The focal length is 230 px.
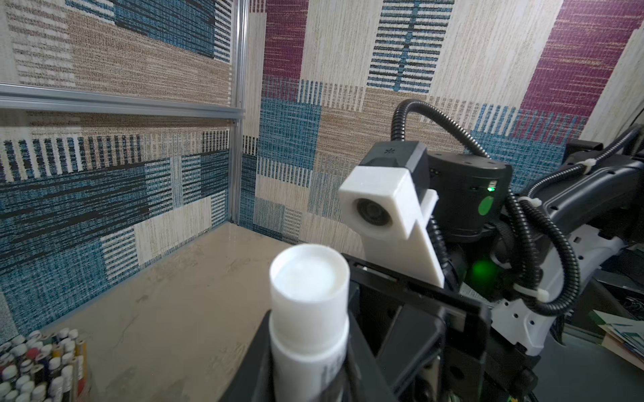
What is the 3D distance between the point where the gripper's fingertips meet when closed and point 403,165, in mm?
79

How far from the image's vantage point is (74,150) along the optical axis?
0.419 m

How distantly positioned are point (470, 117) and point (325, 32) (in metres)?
0.435

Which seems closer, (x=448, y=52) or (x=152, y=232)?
(x=448, y=52)

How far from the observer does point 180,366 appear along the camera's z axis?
38.4 cm

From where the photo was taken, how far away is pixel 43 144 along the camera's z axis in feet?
1.241

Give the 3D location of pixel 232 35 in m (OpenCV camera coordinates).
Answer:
(-0.234, -0.456, 0.692)

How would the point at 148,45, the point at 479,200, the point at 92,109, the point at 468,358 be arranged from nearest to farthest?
the point at 468,358, the point at 479,200, the point at 92,109, the point at 148,45

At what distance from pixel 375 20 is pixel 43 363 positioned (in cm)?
78.5

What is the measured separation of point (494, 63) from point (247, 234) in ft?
2.676

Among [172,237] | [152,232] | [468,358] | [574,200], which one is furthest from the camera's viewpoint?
[172,237]

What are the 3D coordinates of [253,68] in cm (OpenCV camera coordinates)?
(-18.2, -38.0, 73.2)

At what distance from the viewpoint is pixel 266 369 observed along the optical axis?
7.1 centimetres

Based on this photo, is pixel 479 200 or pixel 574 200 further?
pixel 574 200

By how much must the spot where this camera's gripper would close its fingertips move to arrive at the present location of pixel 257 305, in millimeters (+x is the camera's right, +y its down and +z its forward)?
(-121, 192, 433)

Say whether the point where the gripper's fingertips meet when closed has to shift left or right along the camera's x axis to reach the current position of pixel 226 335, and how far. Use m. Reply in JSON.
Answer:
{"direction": "left", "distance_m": 0.163}

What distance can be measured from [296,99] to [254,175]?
0.979ft

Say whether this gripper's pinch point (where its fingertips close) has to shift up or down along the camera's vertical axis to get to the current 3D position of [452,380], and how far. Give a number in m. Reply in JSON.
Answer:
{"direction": "down", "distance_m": 0.053}

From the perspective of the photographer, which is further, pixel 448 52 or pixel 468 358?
pixel 448 52

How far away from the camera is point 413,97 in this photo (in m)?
0.593

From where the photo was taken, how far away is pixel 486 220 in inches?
7.13

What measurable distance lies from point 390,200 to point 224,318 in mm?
500

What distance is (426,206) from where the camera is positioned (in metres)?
0.129

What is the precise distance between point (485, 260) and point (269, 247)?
62.8 centimetres

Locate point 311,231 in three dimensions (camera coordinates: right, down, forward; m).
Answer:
(0.008, 0.127, 0.814)

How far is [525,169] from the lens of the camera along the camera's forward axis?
55.4 centimetres

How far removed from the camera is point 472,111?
559 millimetres
